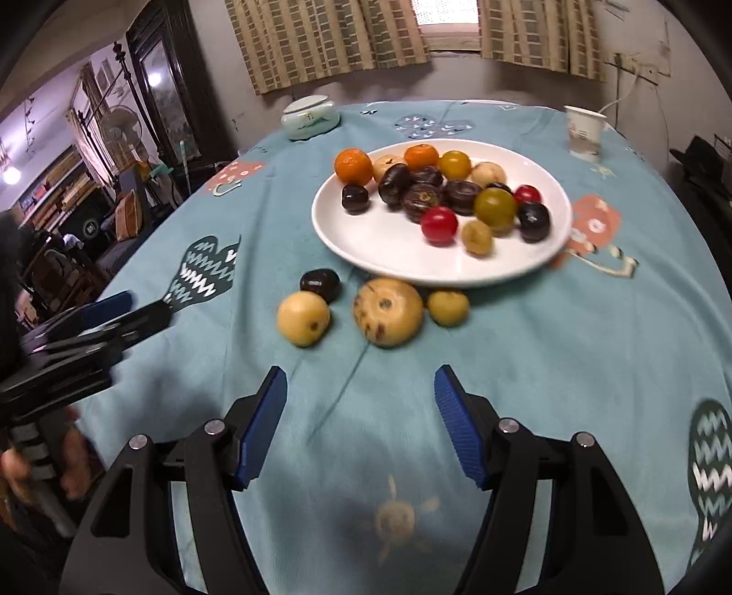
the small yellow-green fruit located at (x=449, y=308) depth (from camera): 0.178 m.
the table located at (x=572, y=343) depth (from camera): 0.151 m.
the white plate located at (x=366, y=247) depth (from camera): 0.251 m.
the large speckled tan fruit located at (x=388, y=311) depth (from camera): 0.176 m.
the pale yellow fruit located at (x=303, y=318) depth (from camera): 0.190 m.
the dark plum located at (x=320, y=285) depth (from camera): 0.216 m.
